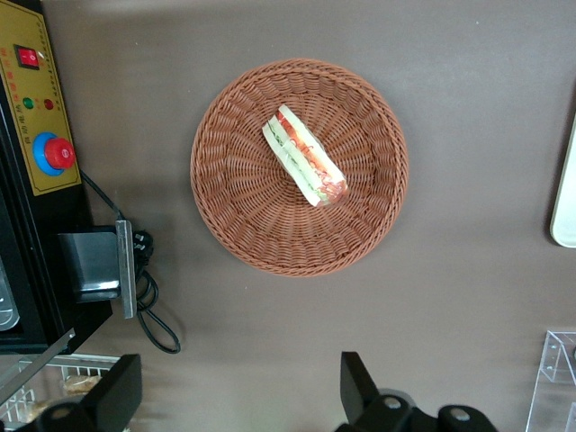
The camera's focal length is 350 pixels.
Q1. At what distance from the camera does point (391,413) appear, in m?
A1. Roughly 0.10m from the viewpoint.

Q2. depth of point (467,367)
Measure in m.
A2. About 0.60m from the camera.

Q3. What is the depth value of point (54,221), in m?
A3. Roughly 0.47m.

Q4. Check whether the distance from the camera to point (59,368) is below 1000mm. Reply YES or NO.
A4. YES

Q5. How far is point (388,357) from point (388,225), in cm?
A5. Roughly 27cm.

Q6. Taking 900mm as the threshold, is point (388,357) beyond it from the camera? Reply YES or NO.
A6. NO

